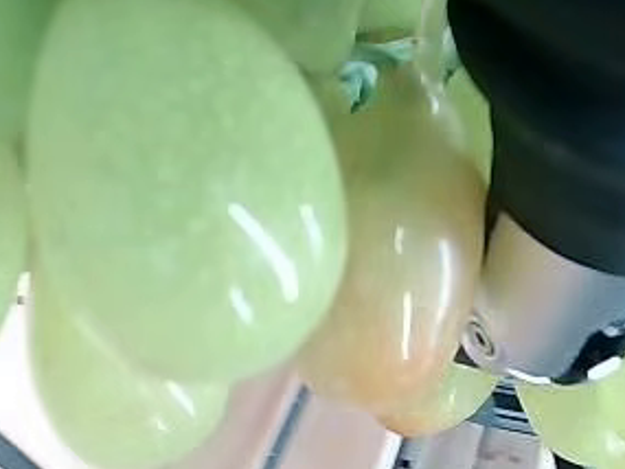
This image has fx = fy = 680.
- Need the farther of the surface at (x=233, y=294) and the surface at (x=457, y=229) from the camera.
- the surface at (x=457, y=229)
- How far is the surface at (x=246, y=257) from where the picture was taken, in mm? Roughly is fine.
- 63 mm
- Work out how far the surface at (x=178, y=275) is from the camera's viewpoint. (Unit: mm) Roughly is fine.
- 63 mm
- Can you estimate how far the surface at (x=520, y=86) is from the surface at (x=213, y=99), in mm? Roughly is fine.
- 28 mm
- Depth of the surface at (x=520, y=86) from the viewer, in mm? Roughly is fine.
- 65 mm
- what depth is the surface at (x=213, y=99) at
(Unit: mm) Roughly is fine.
- 64 mm
- I'd like to know the distance between the surface at (x=178, y=275) and the surface at (x=457, y=229). (Unit: mm) Roughly is fine.
- 38 mm
- please estimate depth for the surface at (x=472, y=191)
(Unit: mm) Roughly is fine.
- 88 mm
